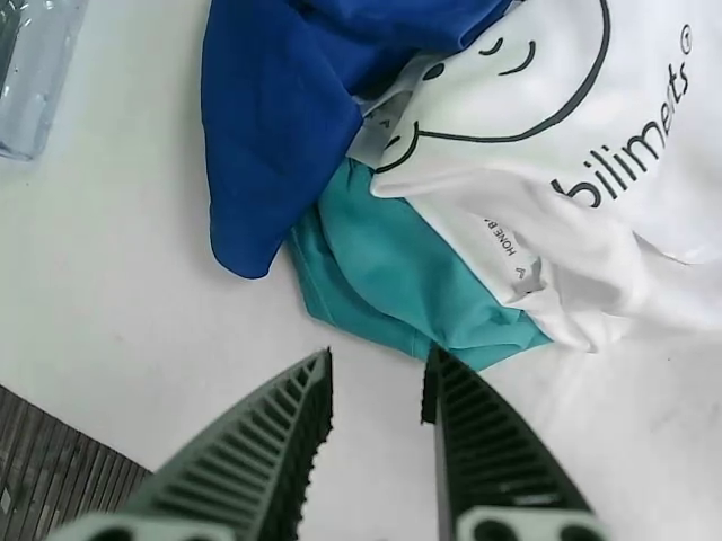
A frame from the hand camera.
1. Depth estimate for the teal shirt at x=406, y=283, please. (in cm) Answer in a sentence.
In this image, the depth of the teal shirt at x=406, y=283 is roughly 25.2 cm.
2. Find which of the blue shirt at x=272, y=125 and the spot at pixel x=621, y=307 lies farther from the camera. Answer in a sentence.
When the blue shirt at x=272, y=125 and the spot at pixel x=621, y=307 are compared by camera distance, the farther is the blue shirt at x=272, y=125.
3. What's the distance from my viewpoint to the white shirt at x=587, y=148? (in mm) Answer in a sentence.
In this image, the depth of the white shirt at x=587, y=148 is roughly 184 mm.
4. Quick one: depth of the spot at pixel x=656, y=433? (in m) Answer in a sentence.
Relative to the camera, the spot at pixel x=656, y=433 sits at a depth of 0.255 m.
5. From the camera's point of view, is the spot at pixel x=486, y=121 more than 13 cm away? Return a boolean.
true
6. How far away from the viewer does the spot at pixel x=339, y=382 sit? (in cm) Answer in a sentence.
The distance between the lens and the spot at pixel x=339, y=382 is 29.4 cm.
